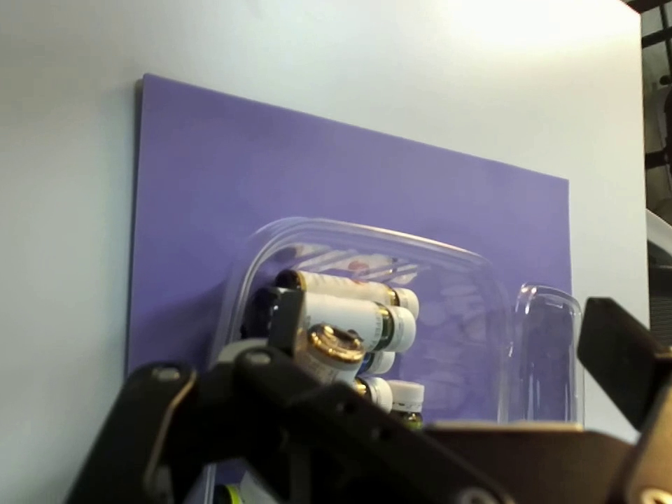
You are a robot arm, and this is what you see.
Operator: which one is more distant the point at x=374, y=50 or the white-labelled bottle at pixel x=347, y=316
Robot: That's the point at x=374, y=50.
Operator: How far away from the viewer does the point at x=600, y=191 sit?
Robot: Depth: 43.2 cm.
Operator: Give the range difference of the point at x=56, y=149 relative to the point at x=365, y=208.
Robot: About -8.2 cm.
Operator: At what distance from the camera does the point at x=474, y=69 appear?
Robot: It's about 34.3 cm away.
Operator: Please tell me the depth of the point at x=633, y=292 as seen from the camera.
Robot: 45.7 cm or so.
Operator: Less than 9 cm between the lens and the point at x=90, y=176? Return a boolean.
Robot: false
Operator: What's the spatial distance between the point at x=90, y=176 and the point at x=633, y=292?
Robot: It comes to 44.9 cm.
